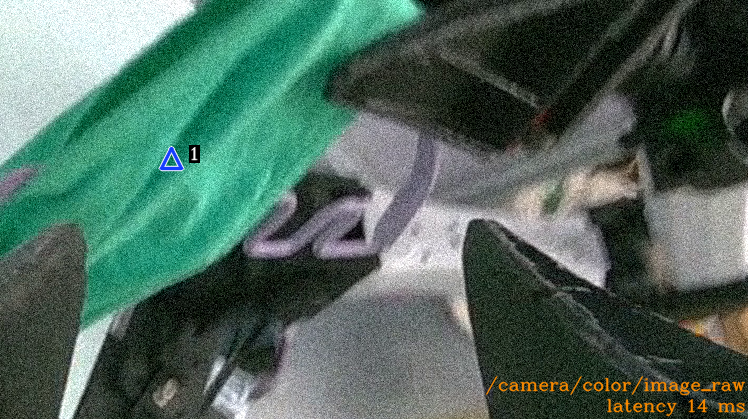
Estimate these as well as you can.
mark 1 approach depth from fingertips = 51 mm
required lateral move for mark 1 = left
